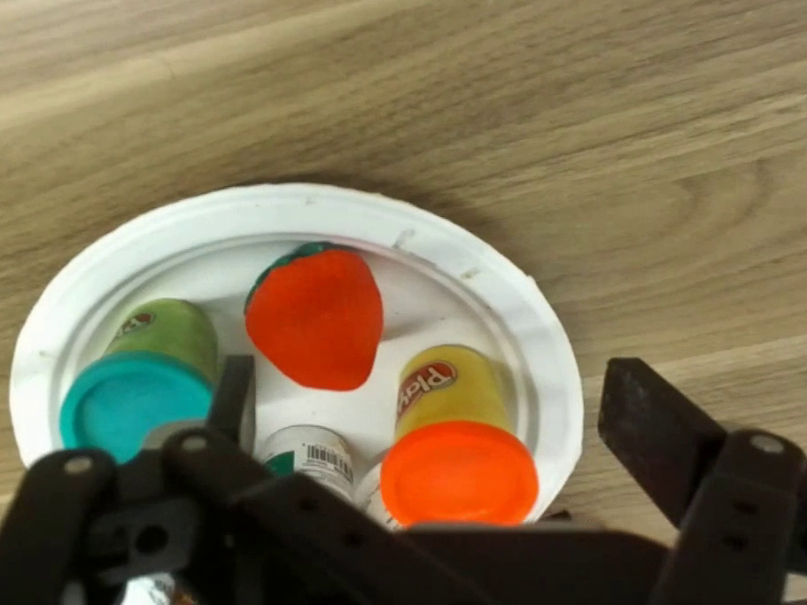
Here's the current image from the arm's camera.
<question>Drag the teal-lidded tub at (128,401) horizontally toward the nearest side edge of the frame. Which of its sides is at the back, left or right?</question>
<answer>right</answer>
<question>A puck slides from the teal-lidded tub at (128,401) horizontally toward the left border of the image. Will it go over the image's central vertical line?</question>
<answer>no</answer>
